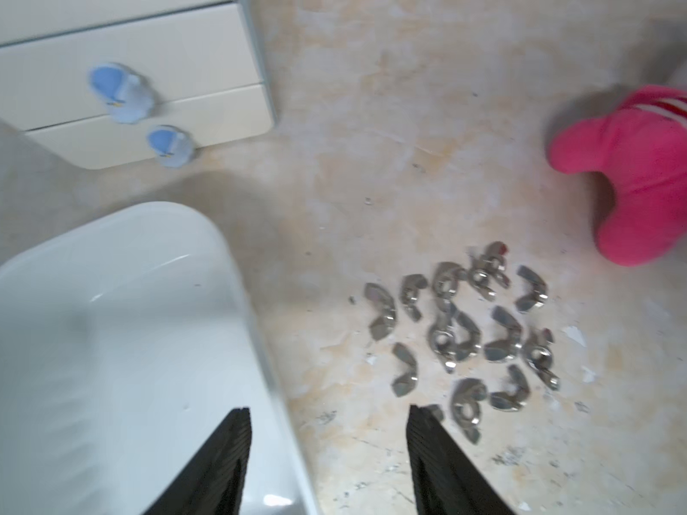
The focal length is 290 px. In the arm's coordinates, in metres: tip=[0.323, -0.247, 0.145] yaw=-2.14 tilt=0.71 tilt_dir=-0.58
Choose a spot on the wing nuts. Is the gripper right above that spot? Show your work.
Wing nuts: at (473, 337)
Where the gripper would land: (335, 371)
Error right in the image ≈ 0.106 m
Error up in the image ≈ 0.023 m
Image right, in the arm's axes = (cos(yaw), sin(yaw)) = (cos(-2.14), sin(-2.14)) = (-0.539, -0.842)
Image up, in the arm's axes = (-sin(yaw), cos(yaw)) = (0.842, -0.539)
Move = error right × image right + error up × image up = 0.106 × (-0.539, -0.842) + 0.023 × (0.842, -0.539) = (-0.038, -0.102) m
Target = tip + move = (0.323, -0.247) + (-0.038, -0.102) = (0.285, -0.349) m
Distance to move = √((-0.038)² + (-0.102)²) = 0.109 m
Lined up (within 0.02 m)? 0.109 ≥ 0.02, so no
